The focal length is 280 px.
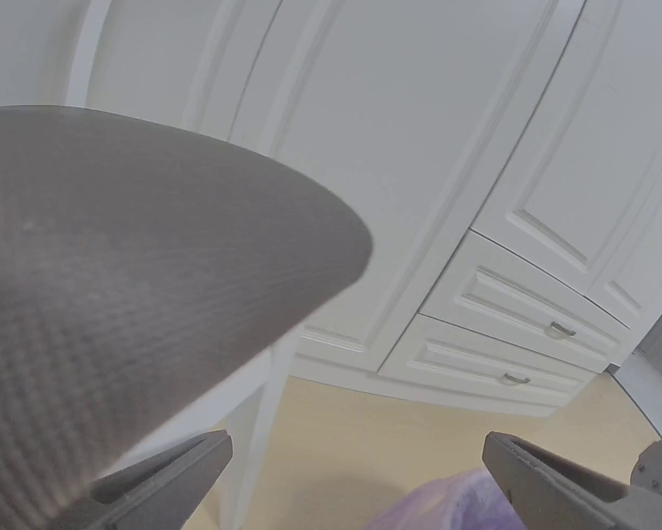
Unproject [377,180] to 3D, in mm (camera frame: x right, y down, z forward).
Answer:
(69, -127, 410)

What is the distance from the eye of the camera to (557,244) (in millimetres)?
450

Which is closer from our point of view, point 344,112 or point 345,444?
point 344,112

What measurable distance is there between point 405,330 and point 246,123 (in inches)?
17.96

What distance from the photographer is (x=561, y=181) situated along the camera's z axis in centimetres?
39.7

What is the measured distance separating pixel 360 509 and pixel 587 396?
1.531m

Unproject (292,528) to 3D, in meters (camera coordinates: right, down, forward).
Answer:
(-0.068, 0.397, 0.314)

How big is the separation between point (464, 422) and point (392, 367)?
1.021 feet

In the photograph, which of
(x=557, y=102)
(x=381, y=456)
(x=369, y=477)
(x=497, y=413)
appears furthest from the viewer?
(x=497, y=413)

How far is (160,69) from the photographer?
328 millimetres

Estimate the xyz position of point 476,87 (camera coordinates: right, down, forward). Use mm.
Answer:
(205, -266, 344)

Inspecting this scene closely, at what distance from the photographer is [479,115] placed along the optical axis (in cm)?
36.1

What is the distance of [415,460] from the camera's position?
49.6cm

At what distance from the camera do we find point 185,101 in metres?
0.352

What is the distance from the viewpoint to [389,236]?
44.9 cm

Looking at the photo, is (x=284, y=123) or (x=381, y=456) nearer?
(x=284, y=123)

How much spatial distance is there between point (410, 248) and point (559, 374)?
0.669 m

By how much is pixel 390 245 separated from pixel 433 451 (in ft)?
1.598

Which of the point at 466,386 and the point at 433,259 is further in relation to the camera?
the point at 466,386

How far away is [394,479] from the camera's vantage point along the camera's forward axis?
1.455 ft

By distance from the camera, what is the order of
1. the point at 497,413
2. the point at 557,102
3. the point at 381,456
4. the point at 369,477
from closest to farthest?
the point at 557,102 < the point at 369,477 < the point at 381,456 < the point at 497,413

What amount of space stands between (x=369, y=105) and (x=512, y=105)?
0.224m

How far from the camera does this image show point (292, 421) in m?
0.501
